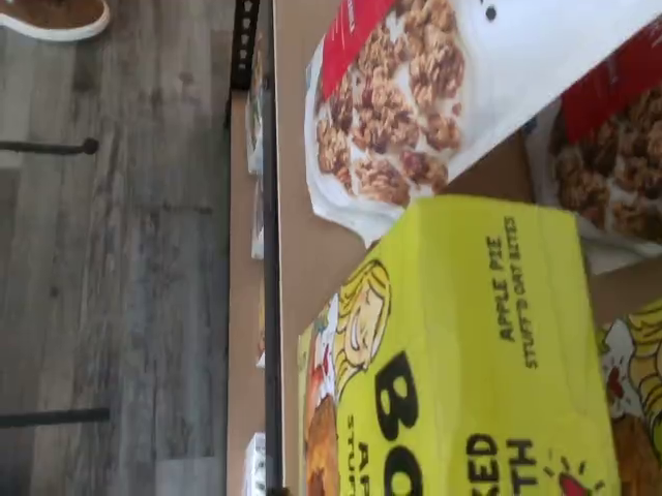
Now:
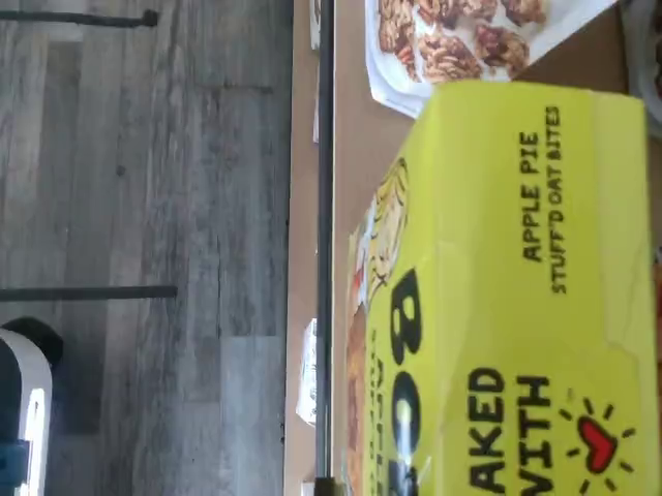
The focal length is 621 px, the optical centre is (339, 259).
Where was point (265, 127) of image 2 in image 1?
[203, 245]
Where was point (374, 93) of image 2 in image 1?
[316, 208]
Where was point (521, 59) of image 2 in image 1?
[442, 177]
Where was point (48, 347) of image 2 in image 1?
out of view
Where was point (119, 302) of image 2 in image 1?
[48, 428]
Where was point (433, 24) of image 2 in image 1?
[366, 149]
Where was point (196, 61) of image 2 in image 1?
[135, 185]
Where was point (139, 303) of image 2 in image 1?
[68, 428]
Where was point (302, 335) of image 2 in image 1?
[244, 451]
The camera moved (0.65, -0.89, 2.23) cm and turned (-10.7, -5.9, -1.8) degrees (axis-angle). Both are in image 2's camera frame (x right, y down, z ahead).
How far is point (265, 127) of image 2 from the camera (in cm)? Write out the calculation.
Same point in image 1: (203, 245)
Lens distortion: small
With the camera's turn undone = (203, 245) rotated by (10.7, 5.9, 1.8) degrees = (269, 125)
Parallax in x = 269 - 265 = 4 px, too small to triangulate
Depth: about 106.1 cm
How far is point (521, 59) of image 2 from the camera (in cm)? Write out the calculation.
Same point in image 1: (442, 177)
Lens distortion: small
With the camera's turn undone = (442, 177) rotated by (10.7, 5.9, 1.8) degrees = (520, 56)
Parallax in y = 56 - 59 = -3 px, too small to triangulate
Depth: about 21.8 cm
